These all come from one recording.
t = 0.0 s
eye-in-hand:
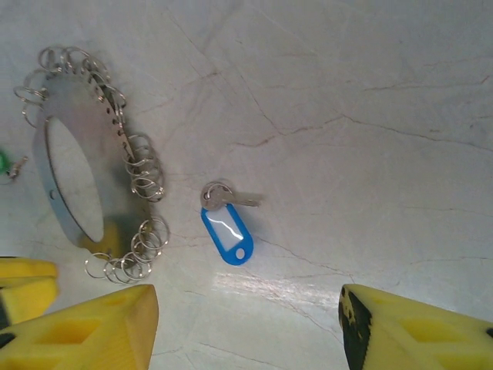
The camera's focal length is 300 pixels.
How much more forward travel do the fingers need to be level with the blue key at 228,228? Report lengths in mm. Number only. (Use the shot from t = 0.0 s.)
87

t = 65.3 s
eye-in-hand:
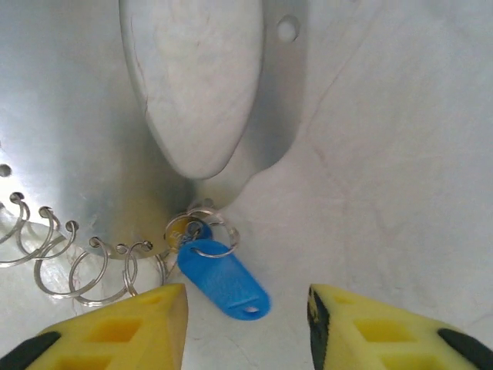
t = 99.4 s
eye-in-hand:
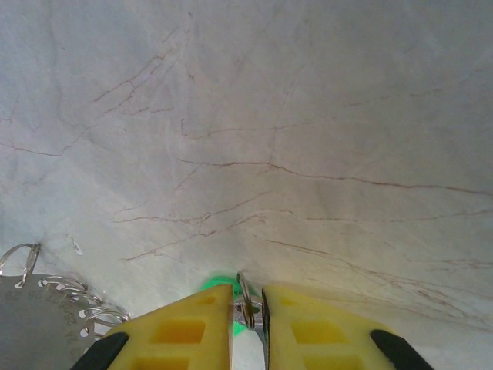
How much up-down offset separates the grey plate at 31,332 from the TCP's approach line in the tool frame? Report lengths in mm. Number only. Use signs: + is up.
-50

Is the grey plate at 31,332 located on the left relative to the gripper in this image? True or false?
true

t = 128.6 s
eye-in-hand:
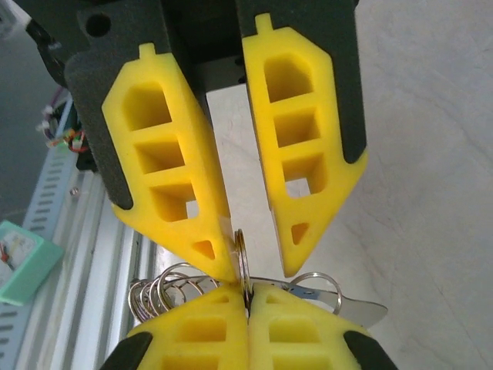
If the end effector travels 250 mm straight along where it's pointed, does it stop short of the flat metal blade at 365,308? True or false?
false

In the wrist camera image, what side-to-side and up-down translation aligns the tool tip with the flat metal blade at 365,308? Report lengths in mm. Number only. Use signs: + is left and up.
-100, -130

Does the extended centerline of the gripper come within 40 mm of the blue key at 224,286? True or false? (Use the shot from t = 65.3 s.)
true

